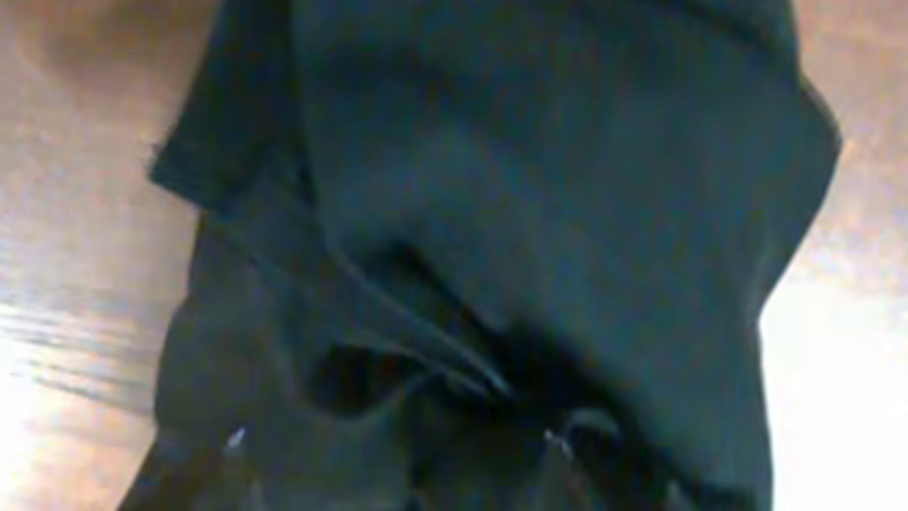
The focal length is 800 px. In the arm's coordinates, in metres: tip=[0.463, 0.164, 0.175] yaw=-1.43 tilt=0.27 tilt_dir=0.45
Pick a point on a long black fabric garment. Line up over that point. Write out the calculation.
Long black fabric garment: pixel (499, 154)
Where the gripper would land: (441, 212)
Error right in the picture ~ 0.017 m
Error up in the picture ~ 0.018 m
Picture right, in the arm's axes = (cos(yaw), sin(yaw)) = (cos(-1.43), sin(-1.43)) = (0.140, -0.990)
Picture up, in the arm's axes = (-sin(yaw), cos(yaw)) = (0.990, 0.140)
Move = error right * picture right + error up * picture up = 0.017 * (0.140, -0.990) + 0.018 * (0.990, 0.140) = (0.020, -0.014) m
New position = tip + move = (0.463, 0.164) + (0.020, -0.014) = (0.483, 0.150) m
Length of the move = sqrt(0.020**2 + (-0.014)**2) = 0.024 m
Already lined up (within 0.02 m)? 0.024 >= 0.02, so no
